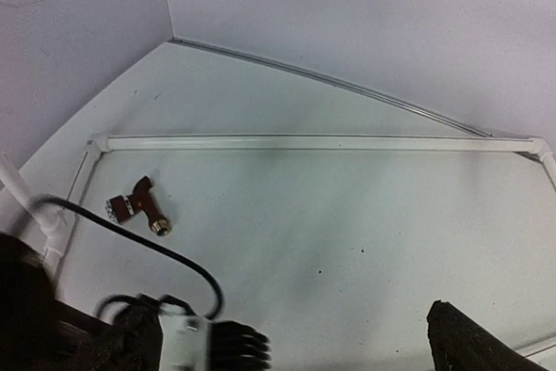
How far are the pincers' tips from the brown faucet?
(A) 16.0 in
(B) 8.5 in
(A)

